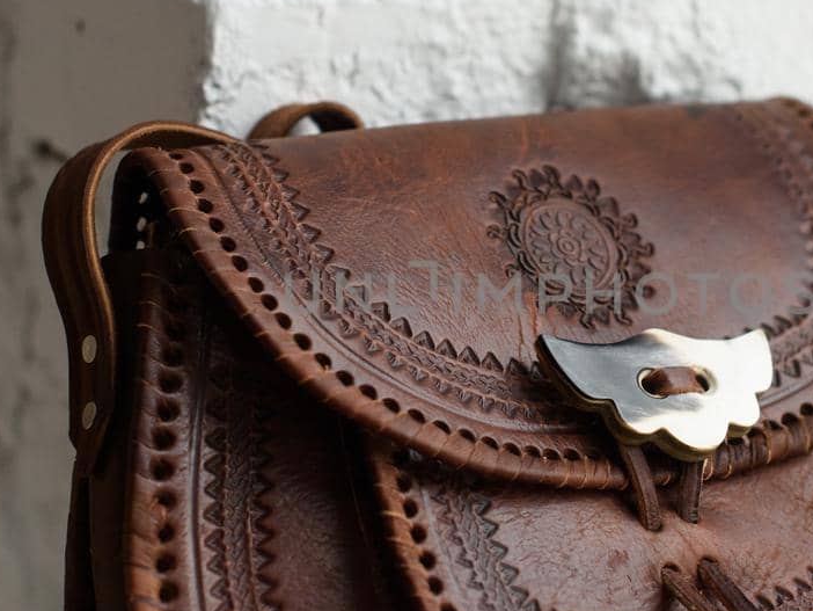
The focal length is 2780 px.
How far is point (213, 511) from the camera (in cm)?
66.4
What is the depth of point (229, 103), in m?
0.783
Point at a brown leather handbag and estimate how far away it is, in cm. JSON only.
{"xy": [542, 516], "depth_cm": 69.7}
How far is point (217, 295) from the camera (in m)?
0.680
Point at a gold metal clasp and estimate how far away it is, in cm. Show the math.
Pixel: (657, 379)
Opposite edges: (549, 373), (766, 390)
Size in the image = √((766 − 549)² + (390 − 373)²) = 218 px
Actual size ≈ 5.6 cm
Distance from the camera = focal length × actual size / size in the image = 2780 × 5.6 / 218 = 71.4 cm
